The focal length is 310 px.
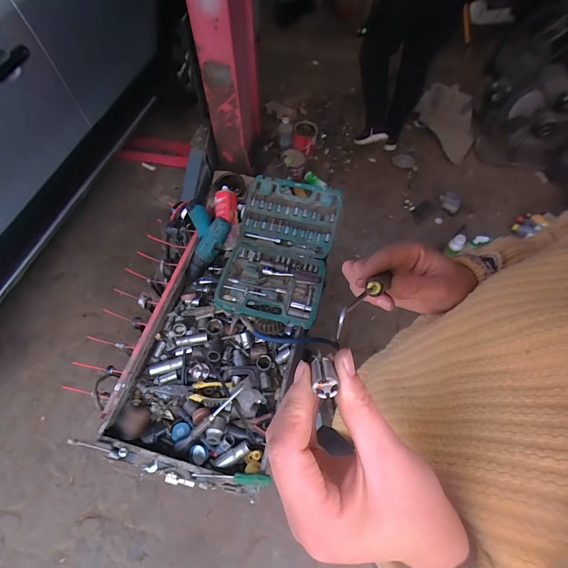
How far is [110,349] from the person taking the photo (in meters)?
1.41

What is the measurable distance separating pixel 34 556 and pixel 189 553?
515 millimetres

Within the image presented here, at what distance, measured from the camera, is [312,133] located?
6.129 feet

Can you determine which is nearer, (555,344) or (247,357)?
(555,344)

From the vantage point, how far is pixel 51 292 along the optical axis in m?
1.44

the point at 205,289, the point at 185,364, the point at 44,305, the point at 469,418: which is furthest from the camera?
the point at 44,305

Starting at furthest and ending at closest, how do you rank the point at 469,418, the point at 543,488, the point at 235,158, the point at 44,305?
the point at 235,158 > the point at 44,305 > the point at 469,418 > the point at 543,488

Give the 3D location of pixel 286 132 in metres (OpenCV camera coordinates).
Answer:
(0.012, -0.829, 1.716)

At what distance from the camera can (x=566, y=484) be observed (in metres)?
0.16

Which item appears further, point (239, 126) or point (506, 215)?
point (506, 215)

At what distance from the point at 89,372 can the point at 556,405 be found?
1.56 metres

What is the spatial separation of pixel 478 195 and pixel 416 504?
2.41m

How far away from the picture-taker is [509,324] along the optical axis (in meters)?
0.21

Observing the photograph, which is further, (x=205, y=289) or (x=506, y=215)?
(x=506, y=215)

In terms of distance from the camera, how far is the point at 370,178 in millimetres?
1972

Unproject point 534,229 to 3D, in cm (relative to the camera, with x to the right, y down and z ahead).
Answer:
(147.0, -31.9, 183.6)

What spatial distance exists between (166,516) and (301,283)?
3.387ft

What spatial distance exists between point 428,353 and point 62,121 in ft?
5.24

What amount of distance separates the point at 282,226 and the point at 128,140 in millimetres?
1275

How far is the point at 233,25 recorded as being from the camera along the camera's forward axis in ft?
3.62

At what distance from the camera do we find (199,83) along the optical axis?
52.27 inches

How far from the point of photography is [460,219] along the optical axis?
1947 millimetres

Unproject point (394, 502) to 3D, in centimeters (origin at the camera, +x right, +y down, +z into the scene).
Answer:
(5.5, 10.9, 15.6)
